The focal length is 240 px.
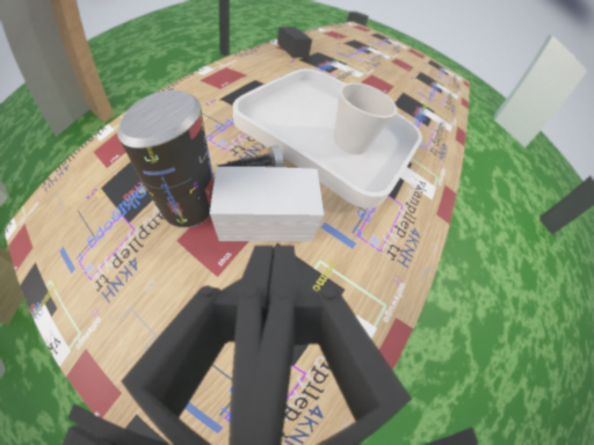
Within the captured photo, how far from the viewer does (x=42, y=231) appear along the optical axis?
196mm

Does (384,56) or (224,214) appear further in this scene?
(384,56)

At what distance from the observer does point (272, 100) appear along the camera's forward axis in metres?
0.35

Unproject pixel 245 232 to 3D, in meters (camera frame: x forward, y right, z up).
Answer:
(0.220, -0.047, -0.009)

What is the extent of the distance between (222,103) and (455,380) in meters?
1.22

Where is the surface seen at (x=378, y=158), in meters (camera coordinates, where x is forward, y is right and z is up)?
(0.318, 0.113, 0.089)

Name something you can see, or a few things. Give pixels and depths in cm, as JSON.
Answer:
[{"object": "tray", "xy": [311, 129], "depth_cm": 32.6}, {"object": "can", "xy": [171, 154], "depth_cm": 14.6}, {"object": "block", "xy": [266, 204], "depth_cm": 19.8}, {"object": "bolt", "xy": [260, 160], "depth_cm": 26.3}, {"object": "cup", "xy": [360, 123], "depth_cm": 25.8}]

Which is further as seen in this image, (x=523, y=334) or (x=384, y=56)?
(x=523, y=334)

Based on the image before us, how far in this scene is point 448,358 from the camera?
0.77 meters

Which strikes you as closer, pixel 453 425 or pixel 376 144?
pixel 376 144

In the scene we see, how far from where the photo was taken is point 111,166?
25.7 centimetres

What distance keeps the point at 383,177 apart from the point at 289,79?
234 mm

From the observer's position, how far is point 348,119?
0.867ft

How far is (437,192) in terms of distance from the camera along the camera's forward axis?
0.31 metres

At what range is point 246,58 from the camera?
16.78 inches

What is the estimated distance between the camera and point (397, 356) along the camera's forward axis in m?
0.20

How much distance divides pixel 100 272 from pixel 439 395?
112.7 cm

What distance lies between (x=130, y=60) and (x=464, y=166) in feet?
9.68
